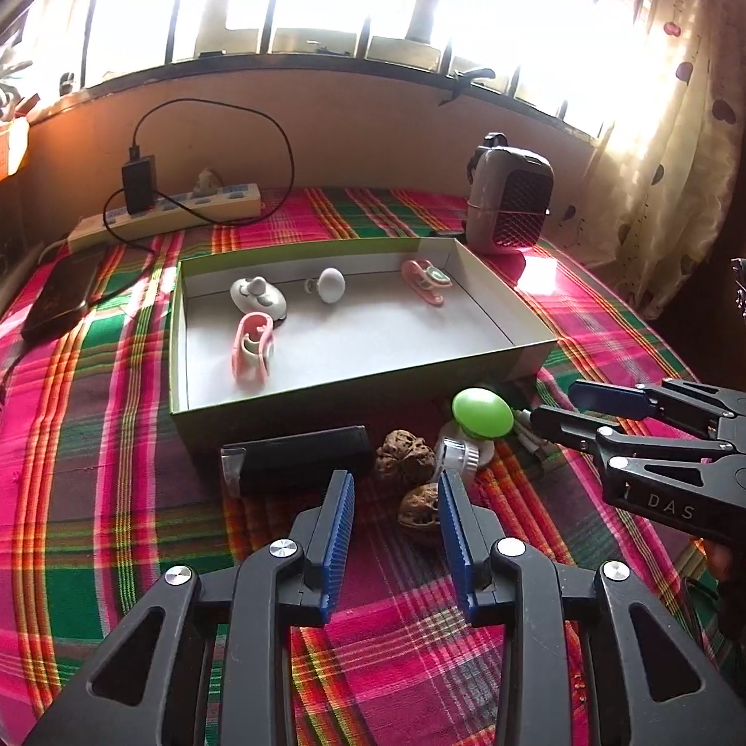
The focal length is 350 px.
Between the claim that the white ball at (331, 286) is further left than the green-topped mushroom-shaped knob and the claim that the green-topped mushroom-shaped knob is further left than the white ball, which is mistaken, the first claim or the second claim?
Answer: the second claim
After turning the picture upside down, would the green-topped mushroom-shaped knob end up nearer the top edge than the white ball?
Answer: yes
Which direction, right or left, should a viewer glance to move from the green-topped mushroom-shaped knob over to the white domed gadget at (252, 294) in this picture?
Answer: left
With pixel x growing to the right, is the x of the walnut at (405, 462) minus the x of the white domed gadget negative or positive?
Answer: positive
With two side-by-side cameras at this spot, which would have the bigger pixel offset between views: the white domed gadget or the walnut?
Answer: the walnut
